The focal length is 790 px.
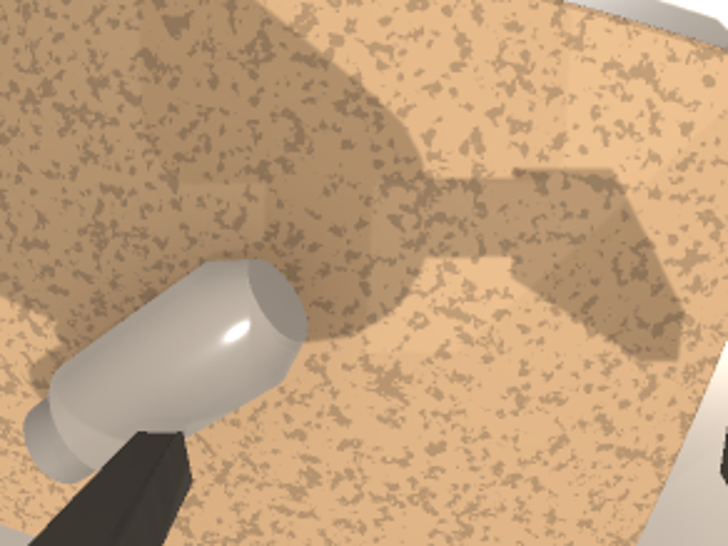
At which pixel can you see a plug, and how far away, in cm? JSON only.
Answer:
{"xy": [170, 367], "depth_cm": 11.1}

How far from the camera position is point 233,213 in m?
0.124

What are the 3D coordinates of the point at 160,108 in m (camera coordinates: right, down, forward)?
(-0.032, -0.025, 0.119)

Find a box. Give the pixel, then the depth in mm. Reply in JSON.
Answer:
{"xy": [310, 130], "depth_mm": 117}

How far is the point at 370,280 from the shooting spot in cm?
12.5

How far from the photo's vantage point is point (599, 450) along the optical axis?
132mm

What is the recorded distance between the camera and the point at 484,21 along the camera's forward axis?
10.8cm

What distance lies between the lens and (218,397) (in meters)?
0.113

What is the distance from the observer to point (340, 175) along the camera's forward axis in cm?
12.0

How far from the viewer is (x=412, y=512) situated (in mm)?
142

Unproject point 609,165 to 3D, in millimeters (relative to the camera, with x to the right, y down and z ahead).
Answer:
(37, -16, 113)

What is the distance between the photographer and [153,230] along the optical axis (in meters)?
0.127
